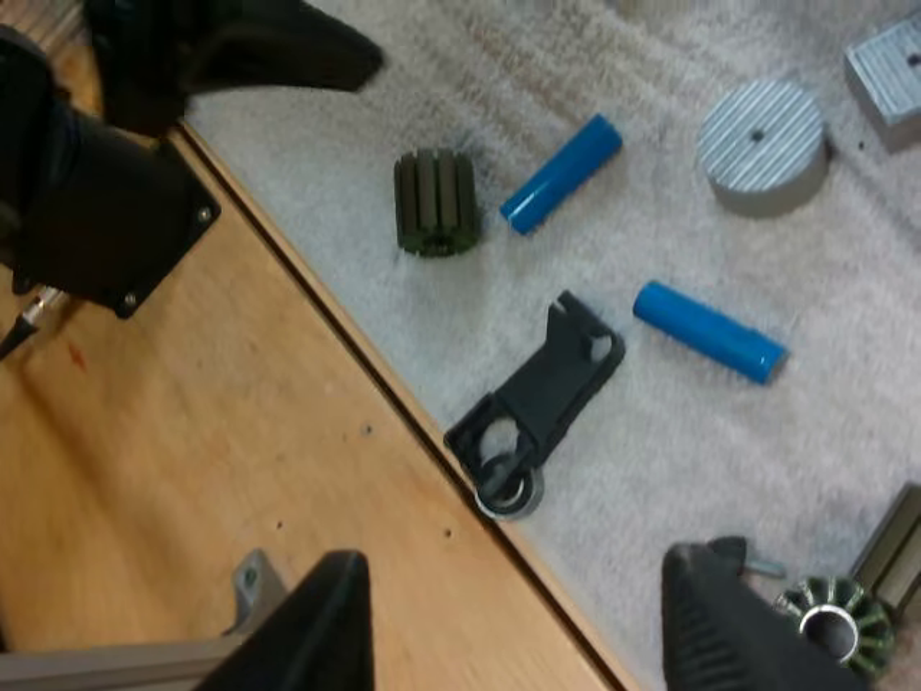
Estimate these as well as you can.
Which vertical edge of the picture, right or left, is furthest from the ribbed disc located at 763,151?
left
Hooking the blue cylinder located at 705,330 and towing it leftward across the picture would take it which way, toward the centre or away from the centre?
toward the centre
